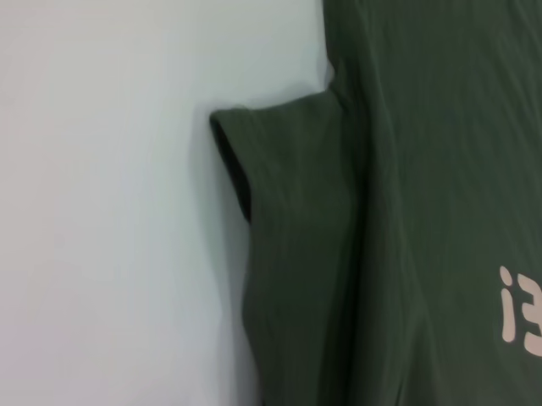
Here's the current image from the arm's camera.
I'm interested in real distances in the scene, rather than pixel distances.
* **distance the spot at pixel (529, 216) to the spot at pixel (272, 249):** 26 cm
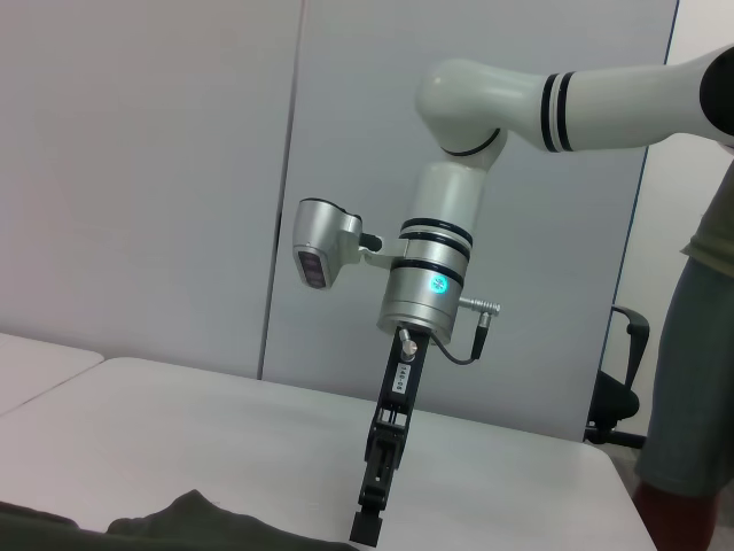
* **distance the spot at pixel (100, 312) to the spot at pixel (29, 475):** 35 cm
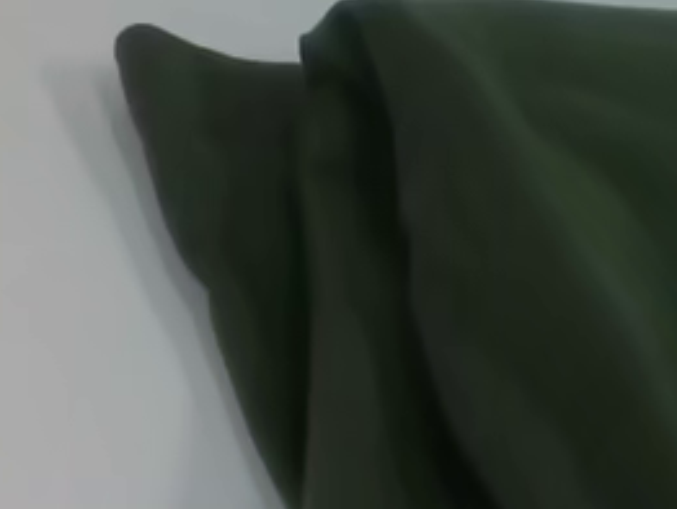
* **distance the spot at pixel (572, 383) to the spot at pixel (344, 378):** 4 cm
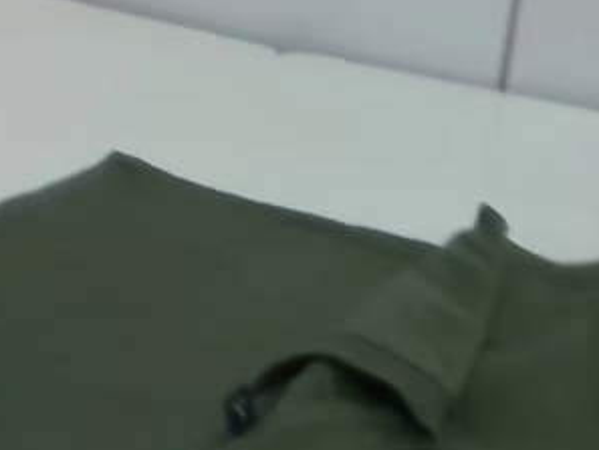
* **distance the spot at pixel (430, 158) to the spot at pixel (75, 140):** 23 cm
